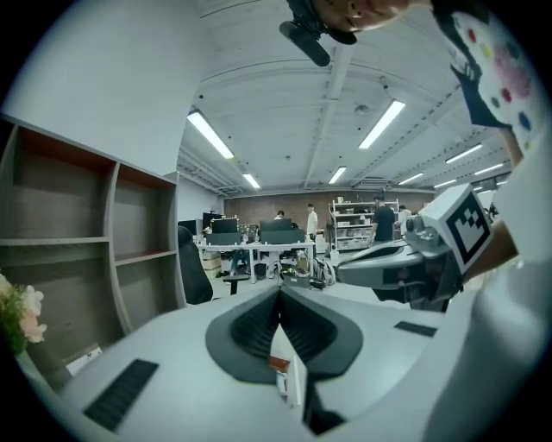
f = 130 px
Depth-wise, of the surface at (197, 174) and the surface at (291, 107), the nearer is the surface at (291, 107).
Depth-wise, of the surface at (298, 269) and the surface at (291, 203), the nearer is the surface at (298, 269).
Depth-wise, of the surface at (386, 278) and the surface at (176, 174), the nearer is the surface at (386, 278).
